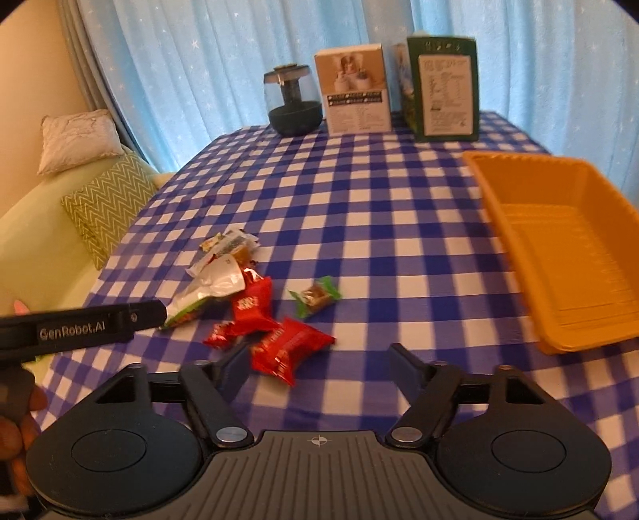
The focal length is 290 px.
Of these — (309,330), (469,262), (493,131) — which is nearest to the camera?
(309,330)

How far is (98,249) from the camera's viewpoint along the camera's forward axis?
103.4 centimetres

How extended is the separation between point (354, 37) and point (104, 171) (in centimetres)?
114.3

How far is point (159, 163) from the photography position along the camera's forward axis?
1.303m

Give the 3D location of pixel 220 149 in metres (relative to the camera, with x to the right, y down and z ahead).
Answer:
(-0.250, -0.326, 0.687)

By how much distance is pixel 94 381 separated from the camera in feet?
0.840

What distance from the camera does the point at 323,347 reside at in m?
0.246

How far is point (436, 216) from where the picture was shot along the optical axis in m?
0.339

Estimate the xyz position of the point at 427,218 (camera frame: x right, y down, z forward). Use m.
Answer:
(0.131, -0.070, 0.338)

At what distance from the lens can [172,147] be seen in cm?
120.7

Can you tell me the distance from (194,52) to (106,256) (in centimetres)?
90.1

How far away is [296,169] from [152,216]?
28.0 cm

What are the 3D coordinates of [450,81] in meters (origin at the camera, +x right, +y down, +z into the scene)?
(0.227, -0.335, 0.396)

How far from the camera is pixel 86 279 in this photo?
3.362 ft

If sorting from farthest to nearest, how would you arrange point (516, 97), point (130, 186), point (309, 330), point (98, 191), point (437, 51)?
point (130, 186)
point (98, 191)
point (516, 97)
point (437, 51)
point (309, 330)

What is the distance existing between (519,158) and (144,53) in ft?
4.531

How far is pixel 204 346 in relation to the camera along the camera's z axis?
0.882 feet

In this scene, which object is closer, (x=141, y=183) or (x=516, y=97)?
(x=516, y=97)

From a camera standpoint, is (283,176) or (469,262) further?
(283,176)

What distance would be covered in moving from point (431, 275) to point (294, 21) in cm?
84.3

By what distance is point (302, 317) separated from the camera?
27.1 cm

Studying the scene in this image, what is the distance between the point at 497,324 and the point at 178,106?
4.432ft

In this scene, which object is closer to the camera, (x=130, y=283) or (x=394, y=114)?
(x=130, y=283)
